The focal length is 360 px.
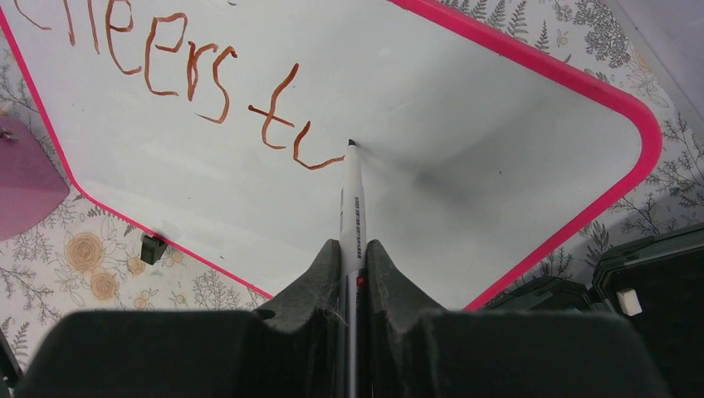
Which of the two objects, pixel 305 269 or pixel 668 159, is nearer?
pixel 305 269

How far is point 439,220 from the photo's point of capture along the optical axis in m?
0.194

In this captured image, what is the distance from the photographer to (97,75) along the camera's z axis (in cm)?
22.2

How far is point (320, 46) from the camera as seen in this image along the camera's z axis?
15.5 centimetres

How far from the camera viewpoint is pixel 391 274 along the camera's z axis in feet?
0.339

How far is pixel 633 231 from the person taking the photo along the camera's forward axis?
34.5 centimetres

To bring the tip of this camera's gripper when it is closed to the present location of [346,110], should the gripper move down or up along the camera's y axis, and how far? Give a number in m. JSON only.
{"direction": "up", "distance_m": 0.062}

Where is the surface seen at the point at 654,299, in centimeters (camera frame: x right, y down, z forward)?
(23.6, 7.6, 28.0)

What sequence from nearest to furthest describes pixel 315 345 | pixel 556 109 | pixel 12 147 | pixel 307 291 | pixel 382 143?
pixel 315 345 → pixel 307 291 → pixel 556 109 → pixel 382 143 → pixel 12 147

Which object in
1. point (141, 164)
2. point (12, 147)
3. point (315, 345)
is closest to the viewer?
point (315, 345)

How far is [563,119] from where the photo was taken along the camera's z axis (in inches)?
5.43

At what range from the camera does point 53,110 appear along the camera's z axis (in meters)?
0.263

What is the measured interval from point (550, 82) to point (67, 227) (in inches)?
17.60

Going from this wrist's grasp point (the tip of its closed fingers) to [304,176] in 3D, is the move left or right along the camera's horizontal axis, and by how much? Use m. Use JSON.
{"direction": "left", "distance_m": 0.029}

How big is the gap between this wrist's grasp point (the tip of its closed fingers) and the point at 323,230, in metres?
0.092

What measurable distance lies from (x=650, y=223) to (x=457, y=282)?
0.847 feet

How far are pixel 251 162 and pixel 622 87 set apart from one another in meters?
0.366

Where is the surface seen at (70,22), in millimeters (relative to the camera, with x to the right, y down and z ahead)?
(-163, -103, 203)

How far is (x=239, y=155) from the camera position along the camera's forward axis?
0.730ft

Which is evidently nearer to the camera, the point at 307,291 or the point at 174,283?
the point at 307,291

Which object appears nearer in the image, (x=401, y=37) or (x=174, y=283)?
(x=401, y=37)

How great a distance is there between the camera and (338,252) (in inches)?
4.96

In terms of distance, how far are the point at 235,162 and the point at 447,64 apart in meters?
0.146

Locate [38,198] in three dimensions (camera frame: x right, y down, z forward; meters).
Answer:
(-0.310, -0.005, 0.347)

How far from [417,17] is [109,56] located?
0.606 feet

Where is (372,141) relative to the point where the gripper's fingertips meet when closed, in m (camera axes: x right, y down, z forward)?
(0.009, -0.049, 0.028)

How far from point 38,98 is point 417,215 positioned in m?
0.284
